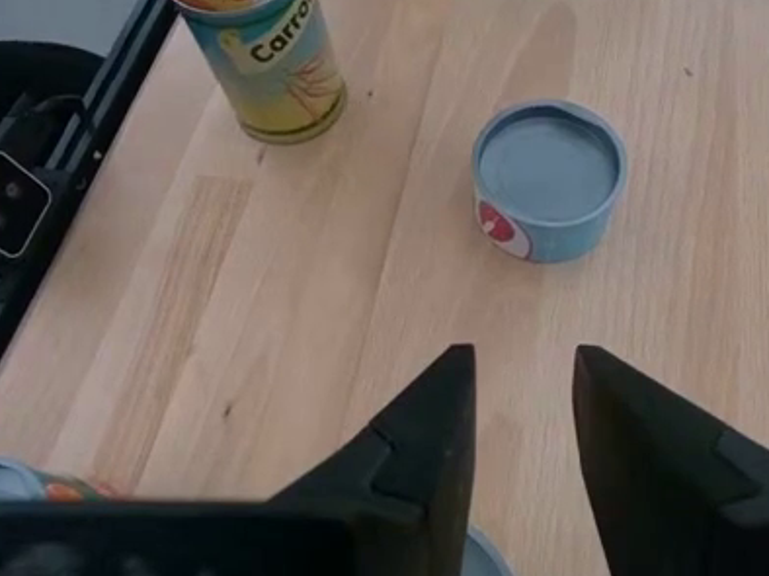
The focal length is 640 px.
**Question:** Pulling the short salmon can at pixel (551, 155) toward the side edge of the photo it's farthest from: right or left? Format: JSON
**Answer:** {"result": "left"}

**Question:** Turned upside down by a half turn, would the image show the short salmon can at pixel (551, 155) in its right half? Format: JSON
**Answer:** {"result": "no"}

